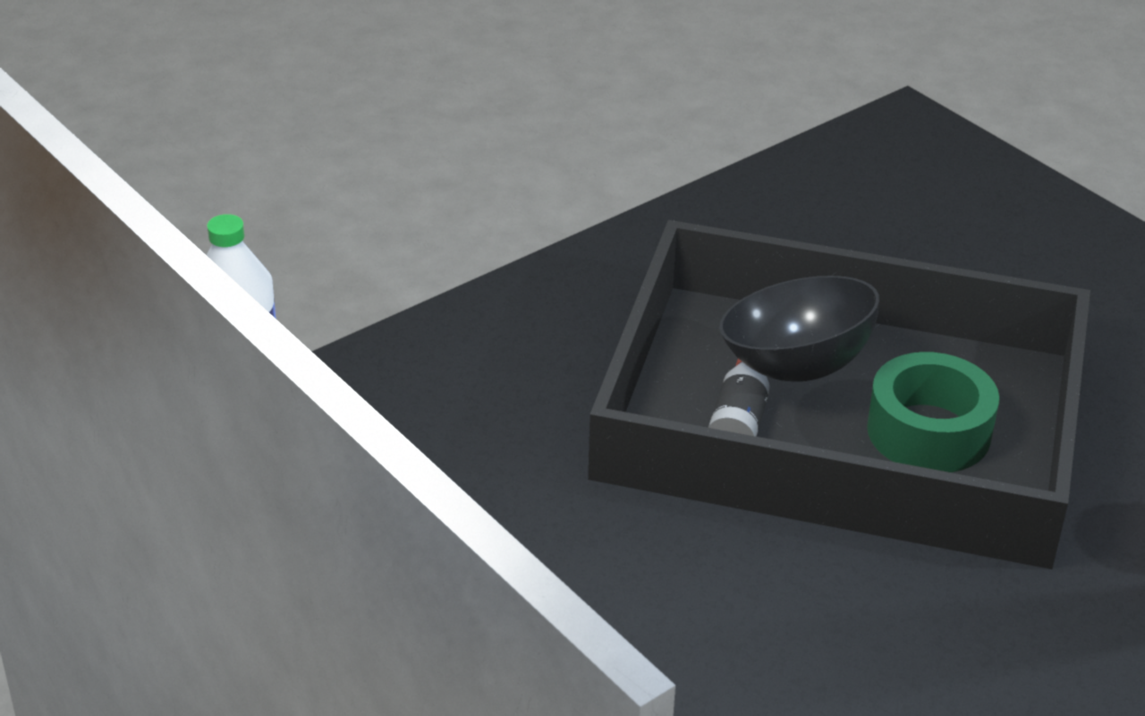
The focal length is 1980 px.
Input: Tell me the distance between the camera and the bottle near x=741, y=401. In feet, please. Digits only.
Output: 6
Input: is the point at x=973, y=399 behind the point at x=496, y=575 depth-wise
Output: yes
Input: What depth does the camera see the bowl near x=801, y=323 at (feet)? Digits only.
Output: 6
